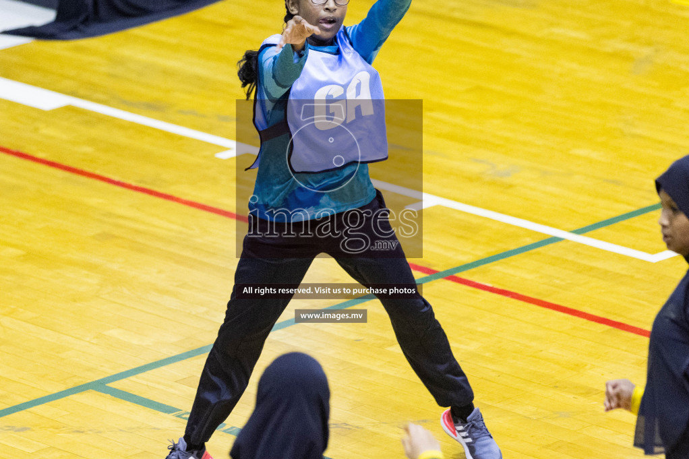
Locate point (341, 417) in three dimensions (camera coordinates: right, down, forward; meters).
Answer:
(-0.01, 0.76, 12.55)

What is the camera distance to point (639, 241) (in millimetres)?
16196

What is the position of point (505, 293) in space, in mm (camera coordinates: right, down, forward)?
(773, 308, 15006)

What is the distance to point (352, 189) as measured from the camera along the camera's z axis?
10.6 metres

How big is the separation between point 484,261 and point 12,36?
25.8ft

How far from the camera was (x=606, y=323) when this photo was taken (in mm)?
14345

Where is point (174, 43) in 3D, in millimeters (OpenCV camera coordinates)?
(-1227, -1346, 22565)

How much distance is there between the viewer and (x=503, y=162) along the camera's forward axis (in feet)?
60.2

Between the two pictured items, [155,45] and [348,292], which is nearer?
[348,292]

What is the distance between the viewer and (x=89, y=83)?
20830mm

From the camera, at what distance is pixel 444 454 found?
38.9 feet

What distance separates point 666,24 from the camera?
76.7ft

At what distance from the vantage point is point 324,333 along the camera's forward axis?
1415 centimetres

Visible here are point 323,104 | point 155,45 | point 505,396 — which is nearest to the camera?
point 323,104

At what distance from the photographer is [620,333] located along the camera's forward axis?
14127mm

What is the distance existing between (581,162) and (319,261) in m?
2.89

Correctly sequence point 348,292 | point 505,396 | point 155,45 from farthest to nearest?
point 155,45, point 348,292, point 505,396

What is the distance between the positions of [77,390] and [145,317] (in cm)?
144

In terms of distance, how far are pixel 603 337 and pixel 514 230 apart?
8.28ft

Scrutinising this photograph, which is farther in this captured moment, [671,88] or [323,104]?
[671,88]

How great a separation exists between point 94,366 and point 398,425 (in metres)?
1.62

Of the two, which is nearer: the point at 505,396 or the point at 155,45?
the point at 505,396

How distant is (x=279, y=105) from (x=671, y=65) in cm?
1157
